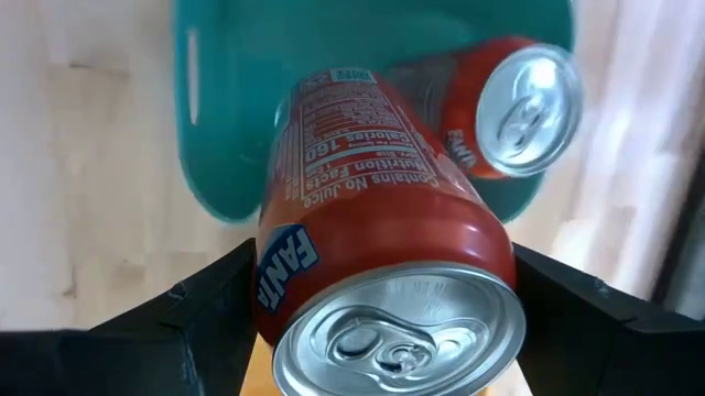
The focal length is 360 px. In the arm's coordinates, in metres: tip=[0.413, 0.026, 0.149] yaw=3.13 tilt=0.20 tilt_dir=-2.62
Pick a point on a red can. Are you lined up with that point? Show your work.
Red can: at (388, 307)
Going straight down, the gripper lands at: (386, 258)
Offset right in the picture: about -0.008 m
Offset up in the picture: about 0.005 m (as if seen from straight overhead; perspective puts the point's pixel below the landing spot)
Picture right, in the arm's axes = (cos(yaw), sin(yaw)) = (cos(3.13), sin(3.13)) = (-1.000, 0.012)
Picture up, in the arm's axes = (-sin(yaw), cos(yaw)) = (-0.012, -1.000)
Move = offset right * picture right + offset up * picture up = -0.008 * (-1.000, 0.012) + 0.005 * (-0.012, -1.000) = (0.008, -0.005) m
Goal = tip + move = (0.413, 0.026) + (0.008, -0.005) = (0.421, 0.021) m
Length of the move = sqrt(0.008^2 + (-0.005)^2) = 0.009 m
Lined up (within 0.02 m)? 0.009 < 0.02, so yes
